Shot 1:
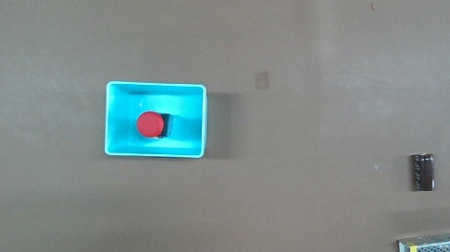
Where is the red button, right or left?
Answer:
left
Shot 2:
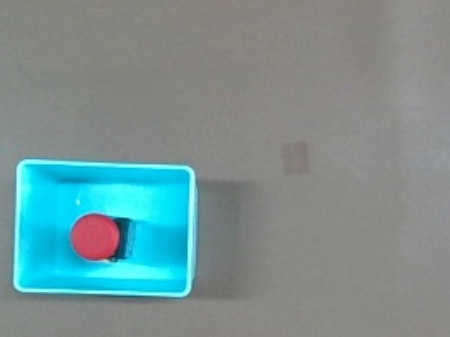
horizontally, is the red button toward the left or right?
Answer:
left
